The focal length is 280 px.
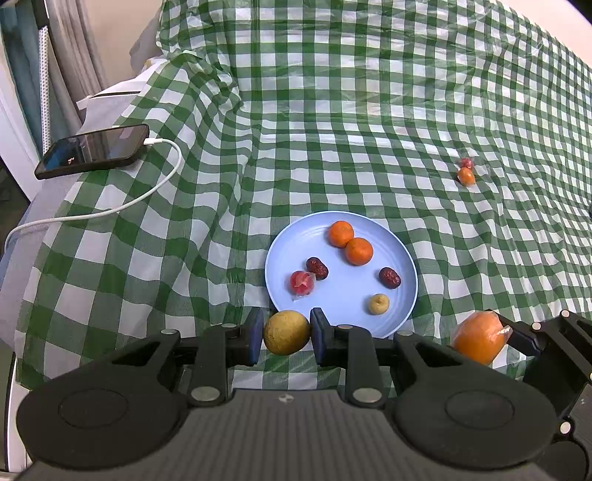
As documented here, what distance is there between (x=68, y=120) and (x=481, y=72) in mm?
1169

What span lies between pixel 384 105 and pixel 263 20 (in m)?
0.349

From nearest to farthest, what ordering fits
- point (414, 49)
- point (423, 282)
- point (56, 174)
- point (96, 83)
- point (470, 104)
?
point (56, 174)
point (423, 282)
point (414, 49)
point (470, 104)
point (96, 83)

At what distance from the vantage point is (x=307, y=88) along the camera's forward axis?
55.7 centimetres

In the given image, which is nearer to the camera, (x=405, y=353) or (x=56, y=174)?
(x=405, y=353)

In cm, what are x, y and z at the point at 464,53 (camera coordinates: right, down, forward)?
(45.4, -49.8, 46.2)

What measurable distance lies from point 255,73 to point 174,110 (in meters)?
0.265

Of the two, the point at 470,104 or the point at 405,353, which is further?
the point at 470,104

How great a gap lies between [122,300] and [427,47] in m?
0.772

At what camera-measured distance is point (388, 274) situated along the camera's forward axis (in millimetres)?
342

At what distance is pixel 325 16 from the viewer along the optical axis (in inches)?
17.60

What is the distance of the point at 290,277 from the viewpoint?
1.110ft

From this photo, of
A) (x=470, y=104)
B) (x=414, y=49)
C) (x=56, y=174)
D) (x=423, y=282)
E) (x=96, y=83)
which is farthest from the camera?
(x=96, y=83)

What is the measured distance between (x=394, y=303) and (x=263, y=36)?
589mm

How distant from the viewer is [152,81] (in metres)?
0.359

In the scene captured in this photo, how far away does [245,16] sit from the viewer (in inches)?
17.28

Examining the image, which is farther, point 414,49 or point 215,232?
point 414,49

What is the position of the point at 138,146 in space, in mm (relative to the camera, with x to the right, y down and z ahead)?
(-170, -115, 267)

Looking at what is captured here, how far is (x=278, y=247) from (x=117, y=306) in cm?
21.9

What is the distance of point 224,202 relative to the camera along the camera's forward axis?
14.40 inches

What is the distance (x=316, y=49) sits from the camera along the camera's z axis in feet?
1.656

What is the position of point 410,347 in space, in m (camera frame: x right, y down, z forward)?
(0.042, 0.034, 0.083)

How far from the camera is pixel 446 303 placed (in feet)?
1.097
